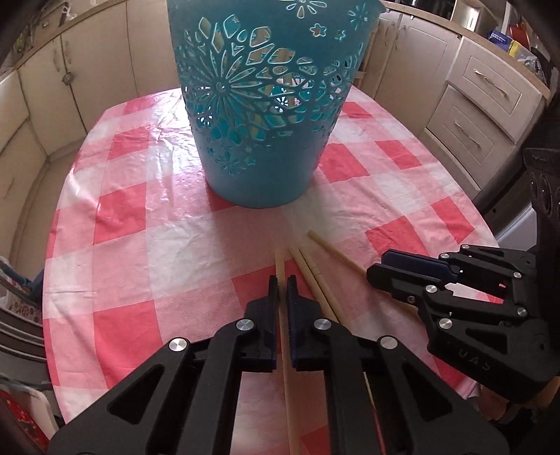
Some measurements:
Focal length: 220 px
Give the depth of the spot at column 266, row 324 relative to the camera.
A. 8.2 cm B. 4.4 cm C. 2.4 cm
A
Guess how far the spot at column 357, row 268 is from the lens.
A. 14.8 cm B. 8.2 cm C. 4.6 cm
A
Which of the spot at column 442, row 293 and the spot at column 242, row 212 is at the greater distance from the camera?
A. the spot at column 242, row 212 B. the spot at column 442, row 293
A
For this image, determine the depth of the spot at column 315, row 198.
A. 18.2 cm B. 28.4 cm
A
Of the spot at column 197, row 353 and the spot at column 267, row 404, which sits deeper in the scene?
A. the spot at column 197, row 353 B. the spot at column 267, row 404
B
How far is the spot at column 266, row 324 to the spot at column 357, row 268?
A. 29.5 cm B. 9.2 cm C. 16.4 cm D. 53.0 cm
B
